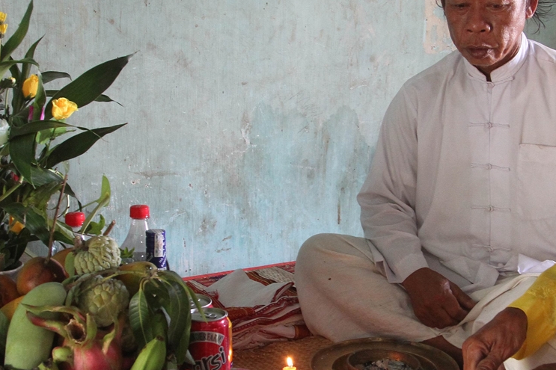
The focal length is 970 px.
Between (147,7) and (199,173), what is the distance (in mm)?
646

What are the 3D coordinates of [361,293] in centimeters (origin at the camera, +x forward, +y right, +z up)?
(275, 24, -31)

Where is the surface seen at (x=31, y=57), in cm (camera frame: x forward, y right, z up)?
(271, -66, 34)

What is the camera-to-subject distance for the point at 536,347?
2000 millimetres

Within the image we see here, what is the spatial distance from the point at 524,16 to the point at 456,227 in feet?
2.12

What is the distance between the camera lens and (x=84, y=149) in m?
2.78

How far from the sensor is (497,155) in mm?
2823

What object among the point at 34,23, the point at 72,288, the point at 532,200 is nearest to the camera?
the point at 72,288

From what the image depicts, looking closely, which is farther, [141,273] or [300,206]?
[300,206]

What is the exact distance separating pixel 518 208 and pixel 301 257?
0.67 m

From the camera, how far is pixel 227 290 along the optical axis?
3.18 metres

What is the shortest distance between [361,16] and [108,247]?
7.64 feet

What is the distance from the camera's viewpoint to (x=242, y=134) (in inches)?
150

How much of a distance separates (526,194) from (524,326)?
2.92ft

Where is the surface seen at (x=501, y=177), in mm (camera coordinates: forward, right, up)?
(2812, 657, 23)

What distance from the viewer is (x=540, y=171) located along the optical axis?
2.77 metres

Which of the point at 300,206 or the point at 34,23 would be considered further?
the point at 300,206

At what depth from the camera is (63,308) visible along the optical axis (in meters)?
1.74

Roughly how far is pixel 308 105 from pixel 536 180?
55.0 inches

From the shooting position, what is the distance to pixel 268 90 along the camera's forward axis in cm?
386

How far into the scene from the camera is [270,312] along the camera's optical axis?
117 inches

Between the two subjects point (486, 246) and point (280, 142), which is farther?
point (280, 142)

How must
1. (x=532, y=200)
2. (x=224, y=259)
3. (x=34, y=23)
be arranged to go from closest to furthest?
(x=532, y=200)
(x=34, y=23)
(x=224, y=259)
